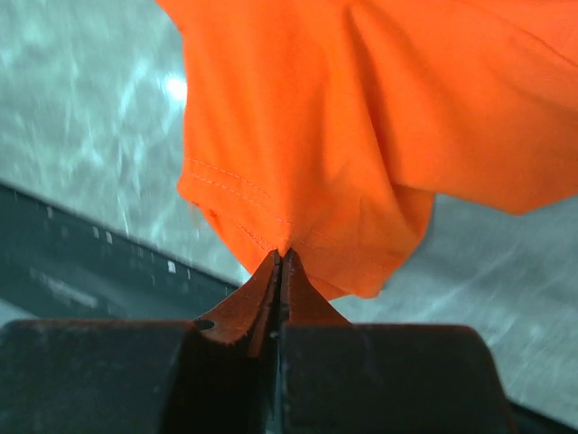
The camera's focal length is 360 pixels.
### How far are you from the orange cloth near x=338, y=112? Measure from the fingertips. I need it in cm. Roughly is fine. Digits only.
7

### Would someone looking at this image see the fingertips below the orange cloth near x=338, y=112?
yes

